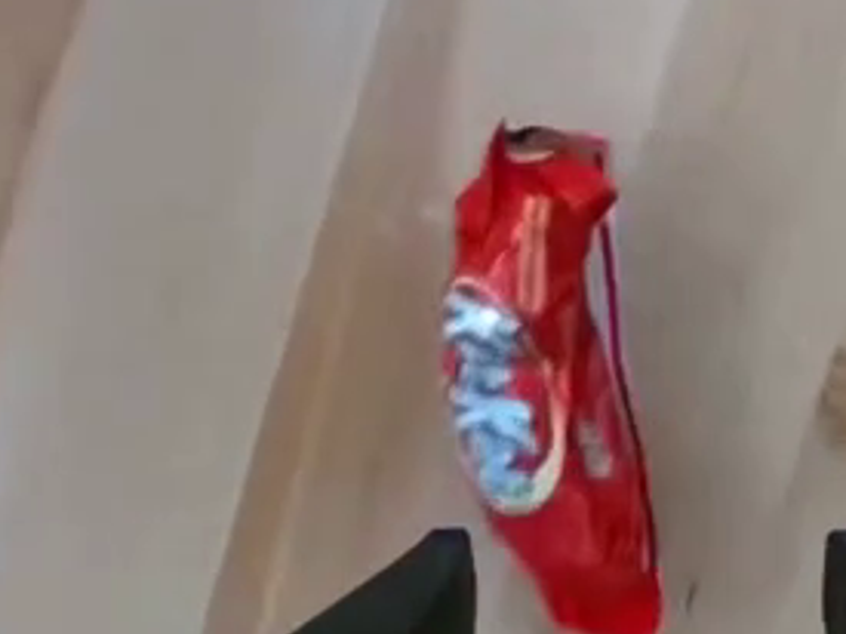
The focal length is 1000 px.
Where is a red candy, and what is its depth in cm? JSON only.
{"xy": [536, 389], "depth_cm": 14.1}
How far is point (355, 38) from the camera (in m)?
0.158
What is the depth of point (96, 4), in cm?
15.2
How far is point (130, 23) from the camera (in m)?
0.153
